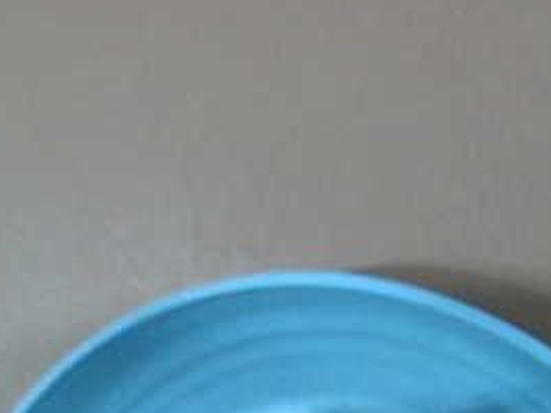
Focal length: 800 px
Is there a blue plate in this image? -> Yep
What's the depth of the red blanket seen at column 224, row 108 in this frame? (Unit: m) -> Not in frame
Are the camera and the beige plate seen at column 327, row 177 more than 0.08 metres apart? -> Not in view
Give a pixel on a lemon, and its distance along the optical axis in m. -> Not in view
